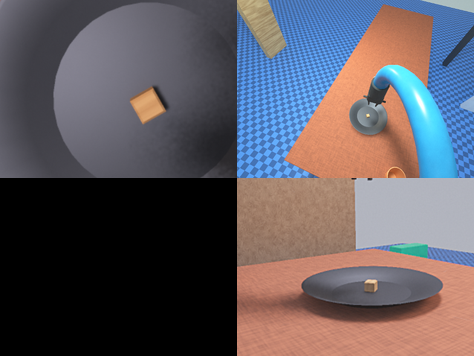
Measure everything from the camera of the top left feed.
<question>So how far away from us is the spot at pixel (200,59) in this picture? In centimetres, please. Round it.</question>
<answer>roughly 28 cm</answer>
<question>How far are the plate at (129,42) and the block at (147,105) from each other? In centimetres, please. Round it.</question>
<answer>roughly 5 cm</answer>
<question>Could you estimate how far the plate at (129,42) is from the camera? In centimetres, please. Round it.</question>
<answer>roughly 28 cm</answer>
<question>How far off is the block at (147,105) from whoever took this picture? In centimetres, please. Round it.</question>
<answer>roughly 27 cm</answer>
<question>How distant is the spot at pixel (179,121) from the spot at pixel (102,158)? In centimetres, please. Round it.</question>
<answer>roughly 6 cm</answer>
<question>How far into the scene is the spot at pixel (179,121), counting from the camera? In centimetres, please. Round it.</question>
<answer>roughly 29 cm</answer>
<question>Checking: how far is the spot at pixel (102,158) from my camera right now? In centimetres, please. Round it.</question>
<answer>roughly 29 cm</answer>
